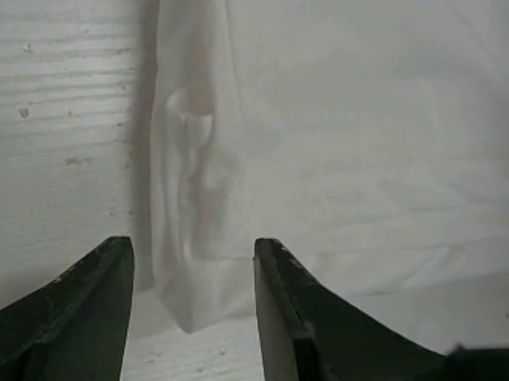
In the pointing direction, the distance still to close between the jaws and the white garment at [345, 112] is 60 mm.
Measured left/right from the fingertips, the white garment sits 49 mm to the right.
